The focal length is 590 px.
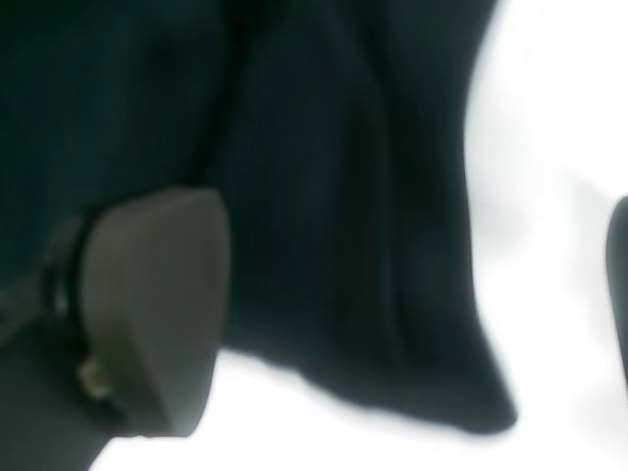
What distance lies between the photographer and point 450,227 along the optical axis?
0.17 m

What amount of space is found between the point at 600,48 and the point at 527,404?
103 millimetres

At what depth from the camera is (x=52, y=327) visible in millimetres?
78

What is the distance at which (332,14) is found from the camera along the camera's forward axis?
0.16 m

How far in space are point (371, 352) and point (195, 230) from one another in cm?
10.5

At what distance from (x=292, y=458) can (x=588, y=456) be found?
99 millimetres

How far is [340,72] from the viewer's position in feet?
0.51

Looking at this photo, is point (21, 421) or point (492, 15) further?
point (492, 15)

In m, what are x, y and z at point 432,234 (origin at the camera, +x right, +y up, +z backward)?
(0.037, 0.000, -0.176)

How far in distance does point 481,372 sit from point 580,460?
0.04 m

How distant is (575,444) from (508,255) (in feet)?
0.19

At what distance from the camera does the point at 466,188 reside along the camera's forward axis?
172mm

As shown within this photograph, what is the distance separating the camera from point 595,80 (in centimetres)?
15.3

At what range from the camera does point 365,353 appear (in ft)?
0.61

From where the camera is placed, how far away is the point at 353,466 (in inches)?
7.47

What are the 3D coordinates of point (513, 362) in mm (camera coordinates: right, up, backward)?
(58, -37, -163)

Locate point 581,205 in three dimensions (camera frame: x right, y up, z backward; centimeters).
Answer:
(7.5, 0.9, -15.4)

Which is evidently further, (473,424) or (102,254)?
(473,424)

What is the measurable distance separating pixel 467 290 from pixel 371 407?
51 millimetres

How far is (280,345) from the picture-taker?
203mm
